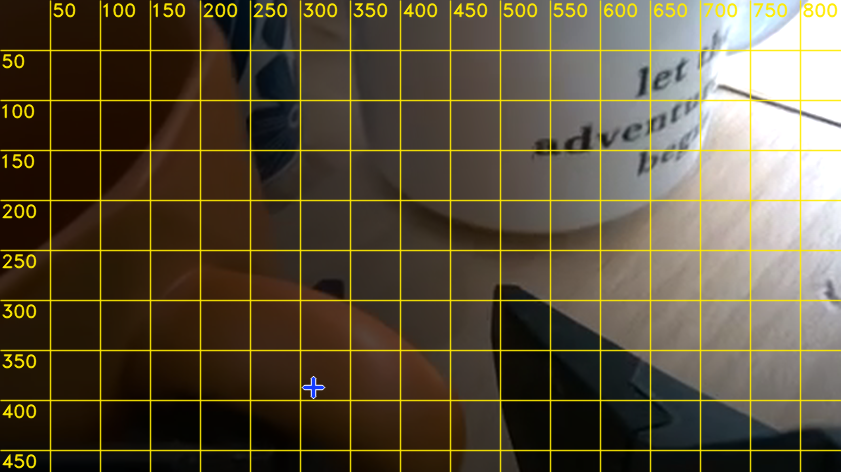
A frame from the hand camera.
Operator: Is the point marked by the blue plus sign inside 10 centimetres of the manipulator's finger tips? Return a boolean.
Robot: True
